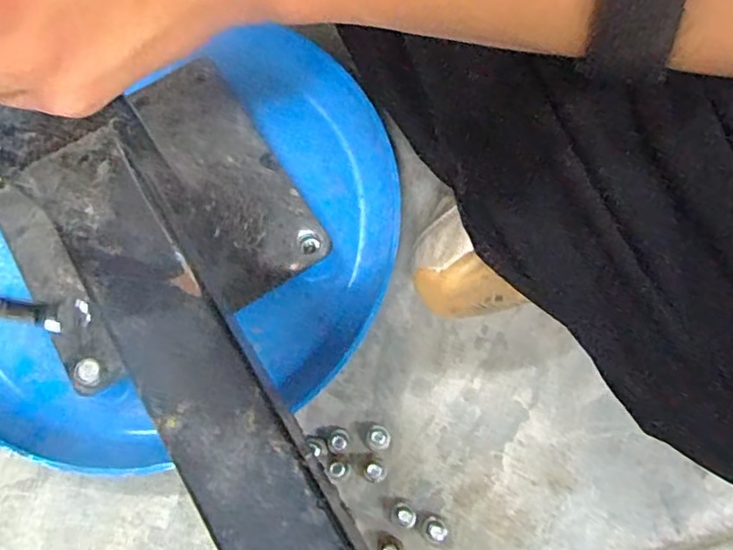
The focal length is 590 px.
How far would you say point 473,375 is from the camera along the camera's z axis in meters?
0.348

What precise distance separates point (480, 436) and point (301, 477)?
0.159 meters

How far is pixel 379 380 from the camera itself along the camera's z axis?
1.147 ft

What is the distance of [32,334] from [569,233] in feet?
1.022

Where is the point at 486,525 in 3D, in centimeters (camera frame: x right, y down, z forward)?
(6.6, 13.8, 32.5)

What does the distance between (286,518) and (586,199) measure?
0.487ft

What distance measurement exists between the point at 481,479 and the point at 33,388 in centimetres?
26.2

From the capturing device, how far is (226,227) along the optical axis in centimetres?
34.2

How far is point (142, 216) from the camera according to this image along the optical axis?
234 mm

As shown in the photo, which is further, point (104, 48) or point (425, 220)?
point (425, 220)

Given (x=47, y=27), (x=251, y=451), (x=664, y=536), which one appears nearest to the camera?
(x=47, y=27)

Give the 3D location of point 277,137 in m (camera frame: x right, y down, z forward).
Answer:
(-0.059, -0.091, 0.392)

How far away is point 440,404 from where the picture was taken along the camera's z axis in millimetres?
344

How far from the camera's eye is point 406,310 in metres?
0.360

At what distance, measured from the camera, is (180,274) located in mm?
228

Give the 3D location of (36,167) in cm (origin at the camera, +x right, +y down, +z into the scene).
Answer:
(-13.4, -4.4, 24.0)

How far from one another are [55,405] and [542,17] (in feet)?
1.056

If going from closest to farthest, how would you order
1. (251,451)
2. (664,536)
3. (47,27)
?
(47,27) < (251,451) < (664,536)

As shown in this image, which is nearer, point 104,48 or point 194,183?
point 104,48

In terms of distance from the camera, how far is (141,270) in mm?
228

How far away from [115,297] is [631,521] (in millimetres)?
290

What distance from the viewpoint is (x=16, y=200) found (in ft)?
1.178
